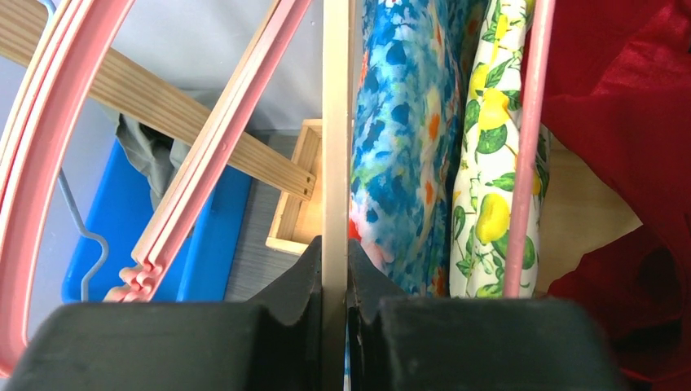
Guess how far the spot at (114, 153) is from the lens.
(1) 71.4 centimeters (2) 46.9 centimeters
1
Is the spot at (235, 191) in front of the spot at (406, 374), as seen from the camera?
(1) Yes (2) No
2
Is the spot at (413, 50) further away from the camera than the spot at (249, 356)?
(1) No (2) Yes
2
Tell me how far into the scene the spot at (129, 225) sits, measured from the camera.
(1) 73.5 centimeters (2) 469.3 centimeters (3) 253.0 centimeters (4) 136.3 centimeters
1
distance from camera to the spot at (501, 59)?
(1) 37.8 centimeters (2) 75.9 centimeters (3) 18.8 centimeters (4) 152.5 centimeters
3
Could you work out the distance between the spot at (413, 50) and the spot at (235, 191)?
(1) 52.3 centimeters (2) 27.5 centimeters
1
